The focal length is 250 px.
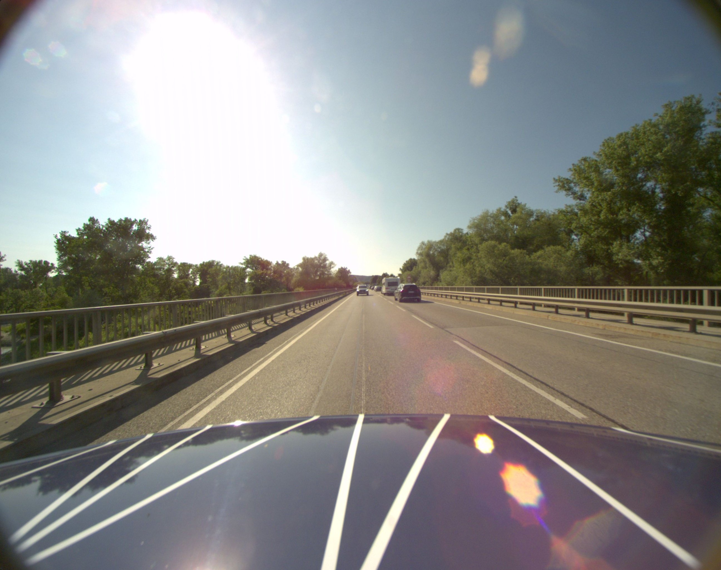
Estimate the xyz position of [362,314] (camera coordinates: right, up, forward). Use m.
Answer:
(0.03, -1.54, 14.46)

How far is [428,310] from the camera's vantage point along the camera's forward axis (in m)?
16.2

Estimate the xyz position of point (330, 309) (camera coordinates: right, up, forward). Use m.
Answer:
(-2.29, -1.57, 18.20)

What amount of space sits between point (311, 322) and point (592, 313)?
10.5 m

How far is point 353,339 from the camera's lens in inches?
311

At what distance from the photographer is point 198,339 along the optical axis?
5.34 meters

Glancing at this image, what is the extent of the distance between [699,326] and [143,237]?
96579 millimetres

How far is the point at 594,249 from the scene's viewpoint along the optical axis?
48.9 meters

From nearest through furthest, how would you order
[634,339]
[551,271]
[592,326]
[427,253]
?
[634,339]
[592,326]
[551,271]
[427,253]

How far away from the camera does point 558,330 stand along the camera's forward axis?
27.8 feet

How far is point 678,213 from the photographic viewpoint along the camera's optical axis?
121 feet

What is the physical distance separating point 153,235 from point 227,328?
92.7 metres

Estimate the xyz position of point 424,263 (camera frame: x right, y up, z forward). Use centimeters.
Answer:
(1632, 645, 6638)

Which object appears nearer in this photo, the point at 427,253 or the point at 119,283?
the point at 427,253

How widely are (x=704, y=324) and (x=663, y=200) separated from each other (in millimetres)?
49108

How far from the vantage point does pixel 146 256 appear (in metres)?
70.1

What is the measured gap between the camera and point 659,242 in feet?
130

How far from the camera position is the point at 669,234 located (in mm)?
38517

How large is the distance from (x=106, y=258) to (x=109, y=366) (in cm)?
9504

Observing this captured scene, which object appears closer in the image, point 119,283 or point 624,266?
point 624,266

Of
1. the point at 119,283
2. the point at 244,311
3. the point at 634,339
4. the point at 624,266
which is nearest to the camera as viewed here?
the point at 634,339

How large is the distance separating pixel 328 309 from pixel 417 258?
5310 cm

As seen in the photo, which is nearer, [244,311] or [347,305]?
[244,311]
